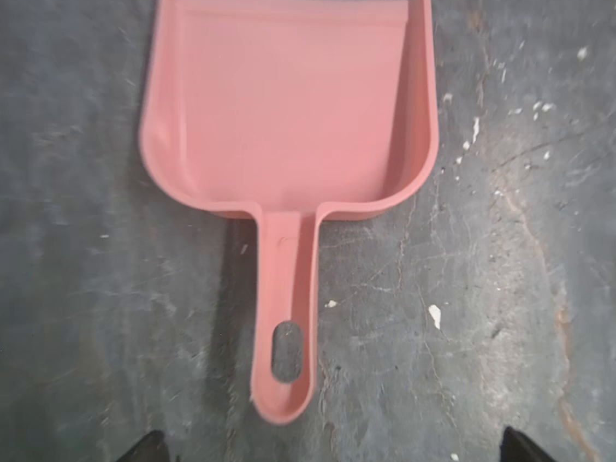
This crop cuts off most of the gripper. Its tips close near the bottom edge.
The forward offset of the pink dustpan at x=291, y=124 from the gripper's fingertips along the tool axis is 143 mm.
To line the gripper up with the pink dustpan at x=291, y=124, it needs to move 22 mm to the left.
